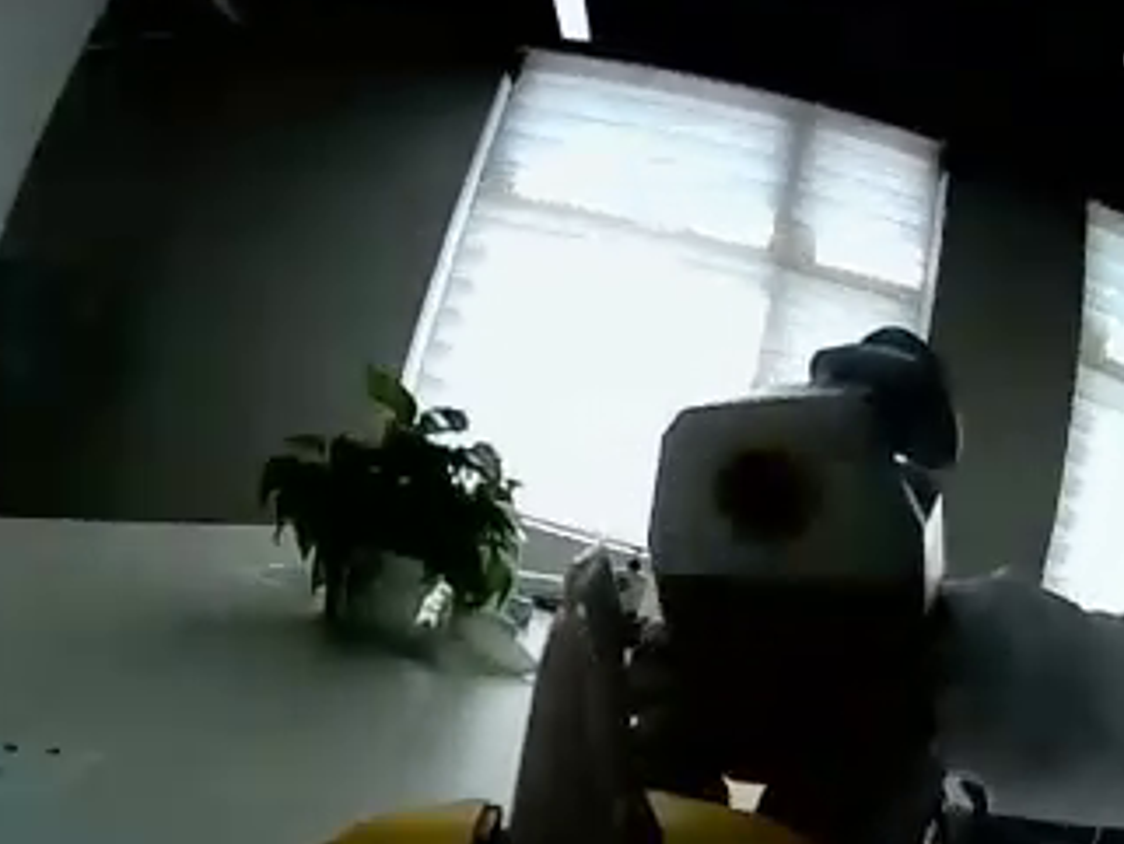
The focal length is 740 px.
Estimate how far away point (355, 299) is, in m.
2.59
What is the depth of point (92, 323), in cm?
264.7
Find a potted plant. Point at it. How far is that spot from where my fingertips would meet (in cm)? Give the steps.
Where the fingertips would meet: at (560, 745), depth ≈ 12.4 cm
Potted plant: at (404, 516), depth ≈ 96.2 cm
Forward = object depth - fingertip depth = 96.2 - 12.4 = 83.8 cm
Right of the fingertips ≈ -22.5 cm
Down from the fingertips ≈ 2.3 cm
Straight-line distance = √(forward² + right² + down²) = √(83.8² + (-22.5)² + 2.3²) = 86.8 cm
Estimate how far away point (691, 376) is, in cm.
254.4
